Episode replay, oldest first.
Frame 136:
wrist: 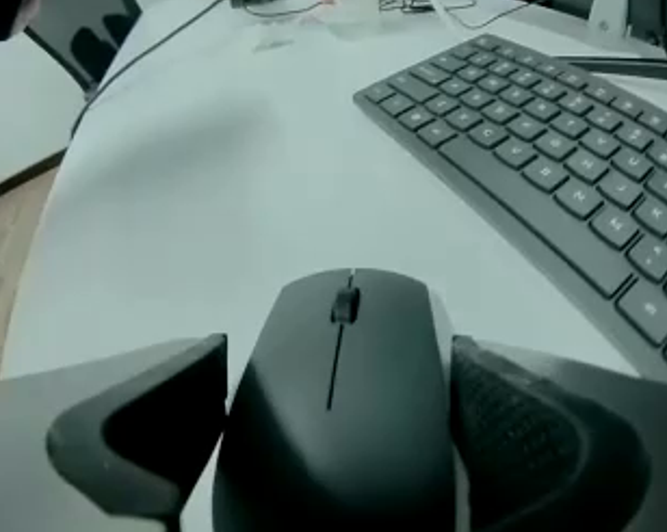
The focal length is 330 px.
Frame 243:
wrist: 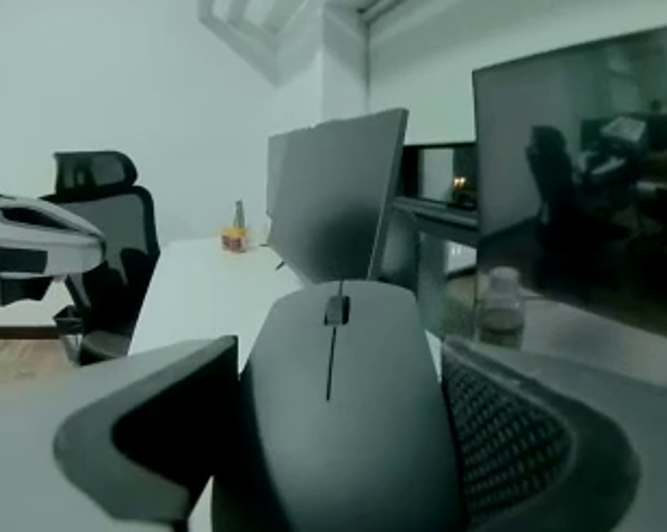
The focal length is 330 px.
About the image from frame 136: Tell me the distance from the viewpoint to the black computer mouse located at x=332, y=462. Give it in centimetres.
8.6

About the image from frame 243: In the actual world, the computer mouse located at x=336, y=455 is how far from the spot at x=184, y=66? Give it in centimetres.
207.5

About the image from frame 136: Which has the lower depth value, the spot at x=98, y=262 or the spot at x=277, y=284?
spot at x=277, y=284

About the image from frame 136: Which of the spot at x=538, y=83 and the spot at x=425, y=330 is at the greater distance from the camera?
spot at x=538, y=83

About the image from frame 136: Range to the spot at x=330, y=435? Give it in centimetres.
9.2

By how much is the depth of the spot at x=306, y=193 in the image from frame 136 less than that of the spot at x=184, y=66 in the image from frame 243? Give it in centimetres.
138.4

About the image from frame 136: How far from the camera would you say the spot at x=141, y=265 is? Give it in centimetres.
16.2

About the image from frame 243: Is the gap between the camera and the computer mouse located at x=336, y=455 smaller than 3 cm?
no

